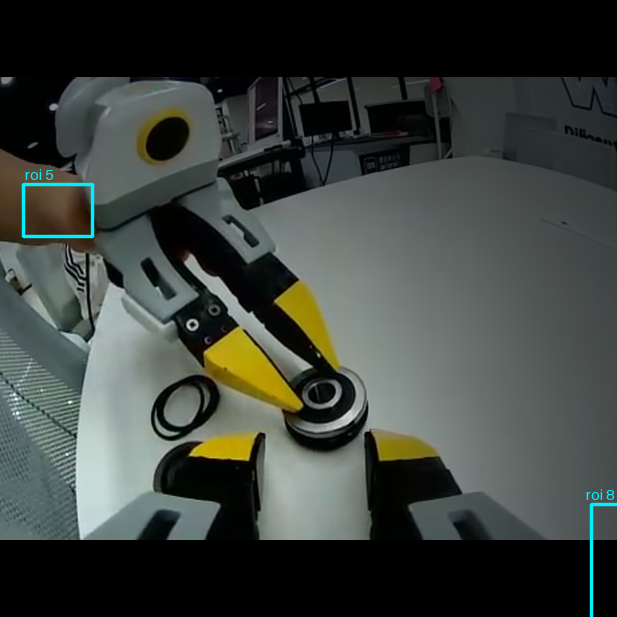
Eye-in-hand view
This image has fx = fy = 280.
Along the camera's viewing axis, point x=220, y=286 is 287 millimetres out.
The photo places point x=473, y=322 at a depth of 171 millimetres.
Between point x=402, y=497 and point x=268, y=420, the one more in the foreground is point x=402, y=497.
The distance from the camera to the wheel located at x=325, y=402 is 126 millimetres.
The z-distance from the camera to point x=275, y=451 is 128 millimetres.
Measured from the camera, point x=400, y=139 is 1759 millimetres away.
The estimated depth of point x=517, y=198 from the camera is 369 millimetres.
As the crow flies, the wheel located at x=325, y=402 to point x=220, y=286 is 201 millimetres.
